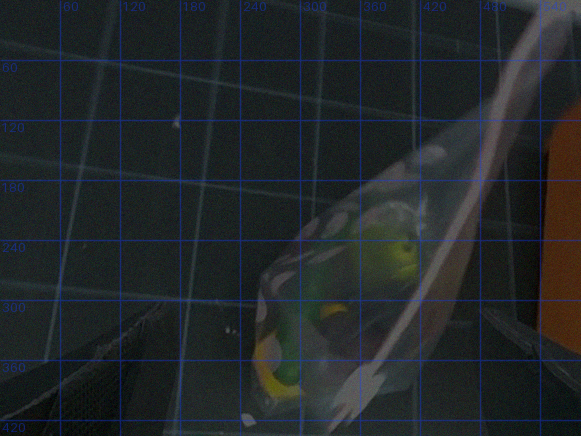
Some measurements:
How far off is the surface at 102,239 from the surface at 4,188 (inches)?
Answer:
3.5 inches
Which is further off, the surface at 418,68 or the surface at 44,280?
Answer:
the surface at 418,68
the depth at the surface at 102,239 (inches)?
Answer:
19.0 inches
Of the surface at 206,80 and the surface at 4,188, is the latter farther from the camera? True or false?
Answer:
false
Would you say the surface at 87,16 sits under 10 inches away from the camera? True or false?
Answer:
false
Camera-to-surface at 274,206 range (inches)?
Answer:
20.6 inches
